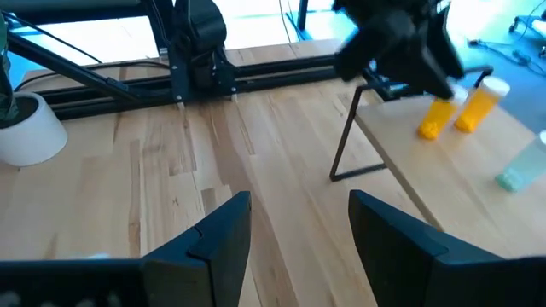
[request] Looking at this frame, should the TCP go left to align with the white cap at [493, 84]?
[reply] nope
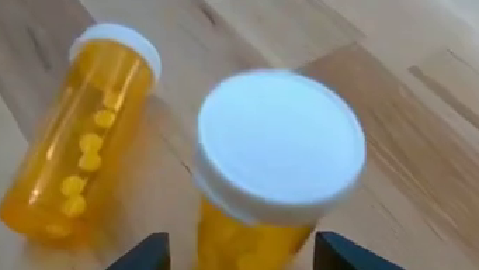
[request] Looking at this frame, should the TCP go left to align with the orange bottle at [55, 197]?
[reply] yep
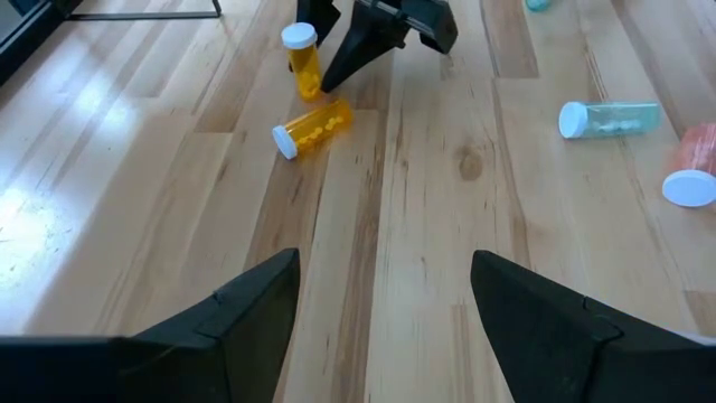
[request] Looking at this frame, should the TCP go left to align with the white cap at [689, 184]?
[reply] nope
